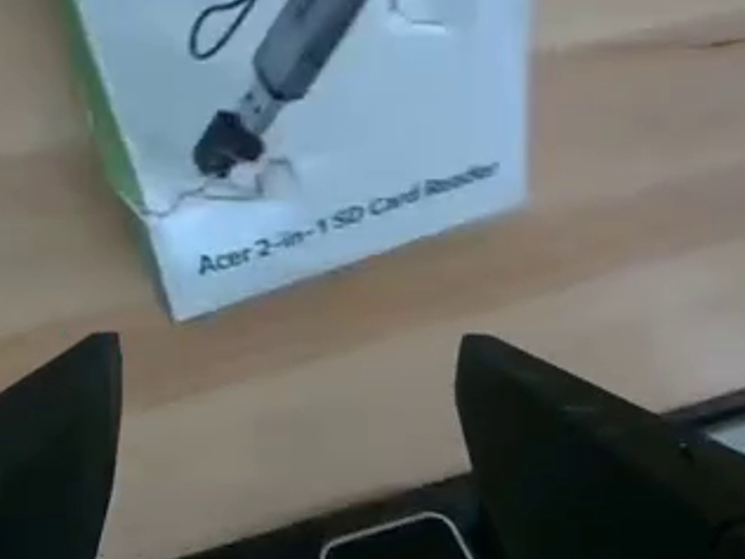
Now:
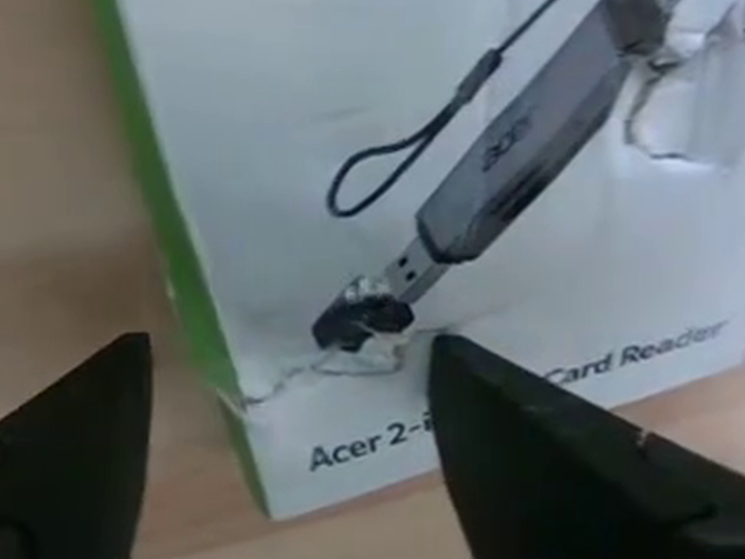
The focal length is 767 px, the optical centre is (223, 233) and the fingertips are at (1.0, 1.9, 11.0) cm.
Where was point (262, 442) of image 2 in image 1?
[163, 247]
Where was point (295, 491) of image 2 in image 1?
[190, 293]
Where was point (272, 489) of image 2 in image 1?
[172, 290]
